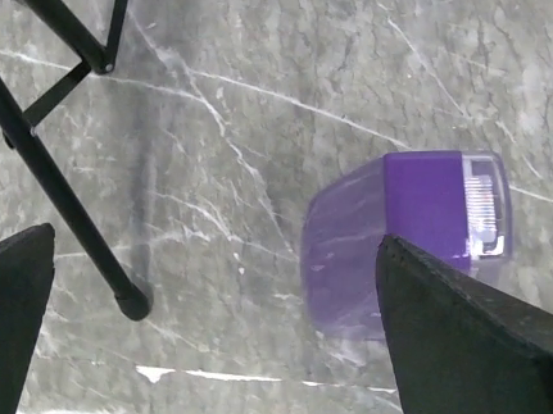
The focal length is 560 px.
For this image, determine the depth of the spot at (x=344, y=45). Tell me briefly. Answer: The estimated depth of the spot at (x=344, y=45) from the camera is 40.4 cm.
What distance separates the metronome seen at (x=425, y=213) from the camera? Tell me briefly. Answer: Along the camera's viewing axis, the metronome seen at (x=425, y=213) is 17.7 cm out.
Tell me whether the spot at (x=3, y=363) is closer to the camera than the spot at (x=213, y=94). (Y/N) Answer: Y
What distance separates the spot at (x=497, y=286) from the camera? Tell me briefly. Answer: The spot at (x=497, y=286) has a depth from the camera of 35.8 cm.
